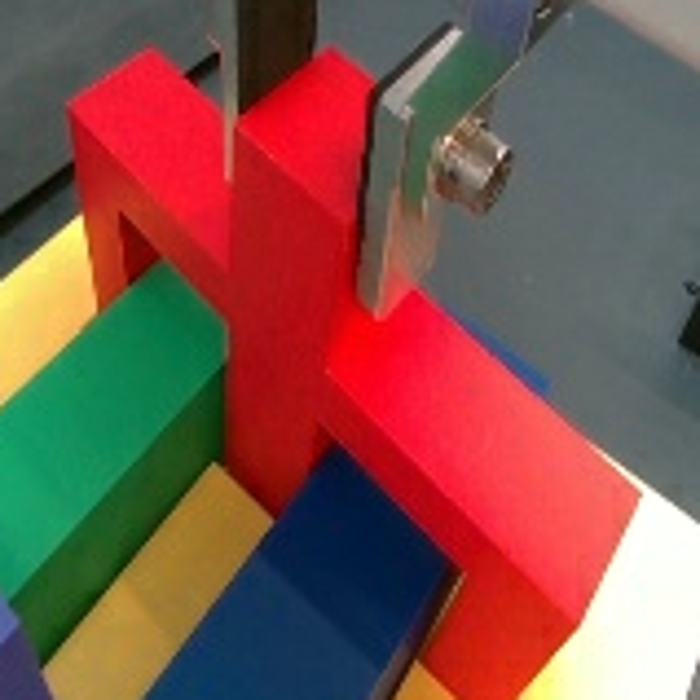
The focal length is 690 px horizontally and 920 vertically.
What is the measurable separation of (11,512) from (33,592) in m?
0.016

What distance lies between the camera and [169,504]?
0.197m

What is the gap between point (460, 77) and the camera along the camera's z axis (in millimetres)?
109

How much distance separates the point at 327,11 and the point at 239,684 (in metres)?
0.382

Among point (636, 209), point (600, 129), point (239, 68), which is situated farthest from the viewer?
point (600, 129)

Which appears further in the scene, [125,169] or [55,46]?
[55,46]

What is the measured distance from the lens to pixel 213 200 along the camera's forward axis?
0.558 ft

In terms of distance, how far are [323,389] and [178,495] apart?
7.2 centimetres

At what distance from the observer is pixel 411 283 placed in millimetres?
136

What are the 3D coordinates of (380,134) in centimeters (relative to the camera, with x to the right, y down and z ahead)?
(0.5, -2.5, 10.8)

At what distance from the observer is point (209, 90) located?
0.400 metres

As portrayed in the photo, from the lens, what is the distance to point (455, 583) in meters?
0.180

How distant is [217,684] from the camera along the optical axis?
14.5cm

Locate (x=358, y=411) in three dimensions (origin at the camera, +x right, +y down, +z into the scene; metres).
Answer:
(0.002, 0.010, 0.147)

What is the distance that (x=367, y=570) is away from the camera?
16.4cm

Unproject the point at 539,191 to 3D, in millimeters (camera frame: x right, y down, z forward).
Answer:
(99, -63, 377)

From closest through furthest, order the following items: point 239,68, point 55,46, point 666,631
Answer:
1. point 239,68
2. point 666,631
3. point 55,46

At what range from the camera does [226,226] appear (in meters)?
0.166

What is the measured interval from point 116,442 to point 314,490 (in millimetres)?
52

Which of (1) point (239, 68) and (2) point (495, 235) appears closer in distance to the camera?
(1) point (239, 68)

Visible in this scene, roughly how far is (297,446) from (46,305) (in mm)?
115

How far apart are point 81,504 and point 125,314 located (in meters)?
0.048
